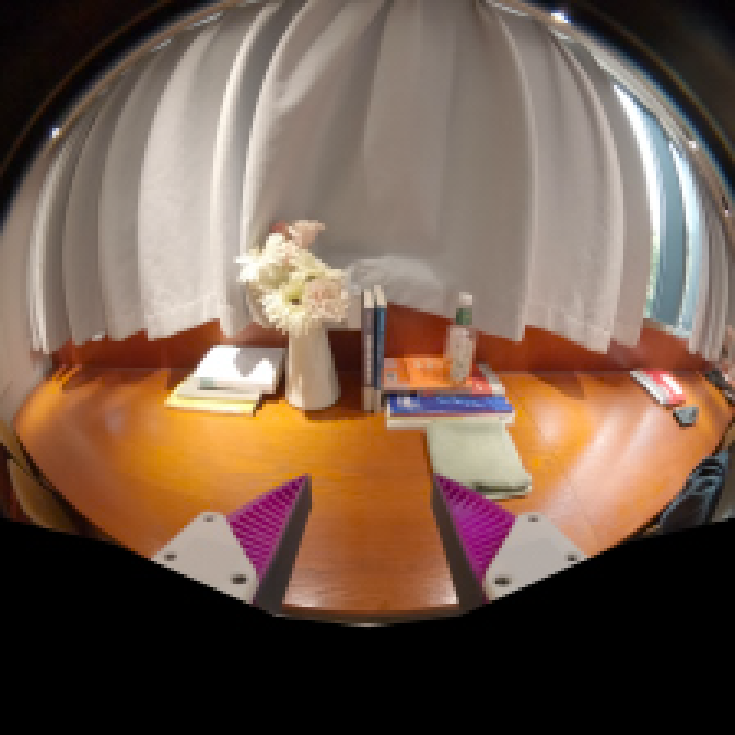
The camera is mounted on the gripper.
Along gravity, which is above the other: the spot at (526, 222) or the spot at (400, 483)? the spot at (526, 222)
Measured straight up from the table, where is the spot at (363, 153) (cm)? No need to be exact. 56 centimetres
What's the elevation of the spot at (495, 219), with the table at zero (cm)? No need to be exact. 42 centimetres
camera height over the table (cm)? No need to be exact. 40 centimetres
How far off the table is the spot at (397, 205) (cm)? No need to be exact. 44 centimetres
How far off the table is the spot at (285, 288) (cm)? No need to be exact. 28 centimetres
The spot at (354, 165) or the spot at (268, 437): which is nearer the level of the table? the spot at (268, 437)
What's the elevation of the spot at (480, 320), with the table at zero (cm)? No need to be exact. 19 centimetres
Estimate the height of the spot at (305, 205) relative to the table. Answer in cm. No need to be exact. 44 centimetres
